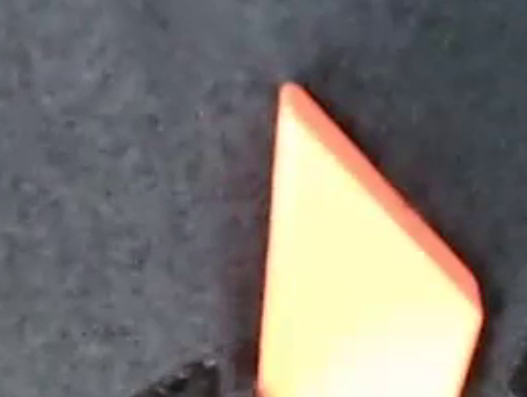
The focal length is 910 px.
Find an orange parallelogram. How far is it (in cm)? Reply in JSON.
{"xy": [373, 309], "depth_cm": 11.4}
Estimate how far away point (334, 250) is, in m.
0.110
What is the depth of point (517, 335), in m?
0.121
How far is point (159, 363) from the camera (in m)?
0.130
